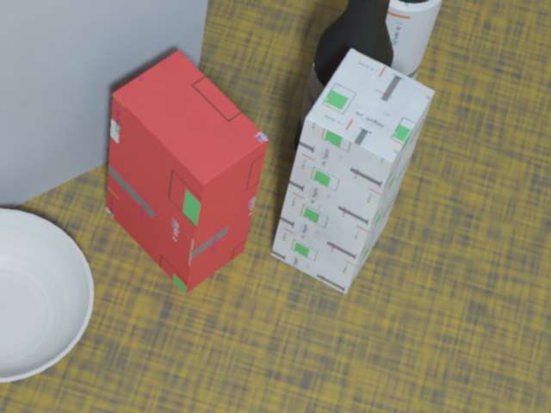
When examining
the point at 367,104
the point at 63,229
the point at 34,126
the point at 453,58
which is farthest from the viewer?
the point at 453,58

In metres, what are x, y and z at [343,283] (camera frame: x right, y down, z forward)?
(0.055, 0.062, 1.254)

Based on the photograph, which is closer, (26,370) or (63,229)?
(26,370)

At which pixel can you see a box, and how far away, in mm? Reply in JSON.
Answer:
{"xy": [349, 169], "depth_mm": 1125}

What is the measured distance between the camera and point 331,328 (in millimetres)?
1249

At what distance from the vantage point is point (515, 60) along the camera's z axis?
1.408 m

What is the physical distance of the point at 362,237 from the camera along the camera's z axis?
1186mm

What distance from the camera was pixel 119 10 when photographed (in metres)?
1.128

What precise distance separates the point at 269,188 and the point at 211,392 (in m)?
0.193

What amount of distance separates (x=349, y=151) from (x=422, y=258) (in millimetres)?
213

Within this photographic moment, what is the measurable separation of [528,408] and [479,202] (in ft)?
0.619

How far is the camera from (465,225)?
4.308 feet

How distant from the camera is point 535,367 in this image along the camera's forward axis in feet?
4.112

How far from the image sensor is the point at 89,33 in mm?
1128

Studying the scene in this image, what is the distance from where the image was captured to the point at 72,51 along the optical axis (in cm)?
113.4

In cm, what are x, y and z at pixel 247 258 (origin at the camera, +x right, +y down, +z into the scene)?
(-2.3, 4.2, 127.1)

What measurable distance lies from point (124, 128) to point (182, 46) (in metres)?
0.104
